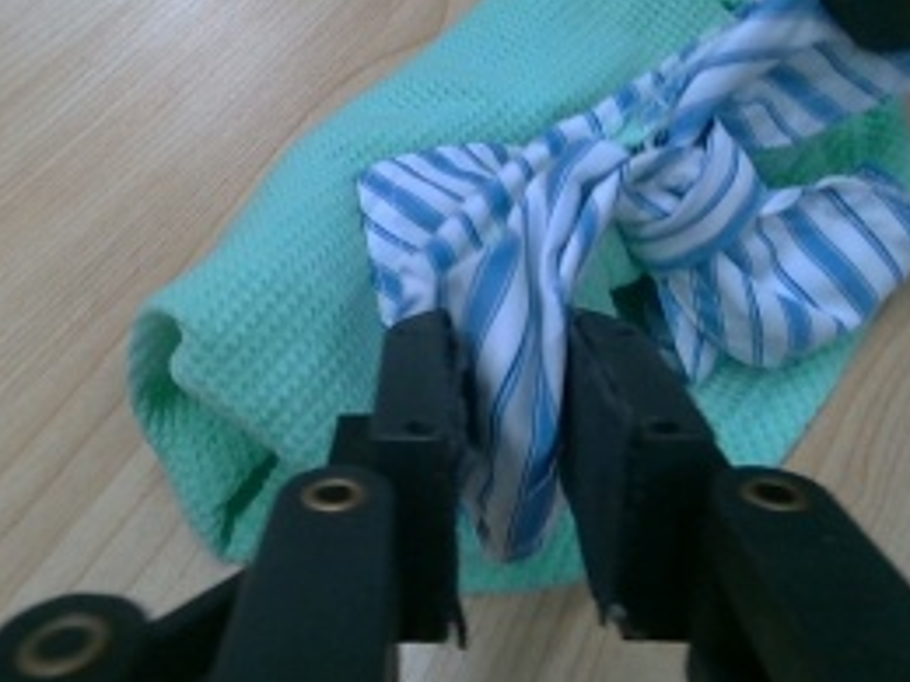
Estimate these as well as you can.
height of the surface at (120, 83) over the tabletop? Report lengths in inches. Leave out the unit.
0.0
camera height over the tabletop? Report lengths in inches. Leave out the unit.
5.9
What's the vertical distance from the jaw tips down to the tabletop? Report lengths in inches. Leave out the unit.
1.7
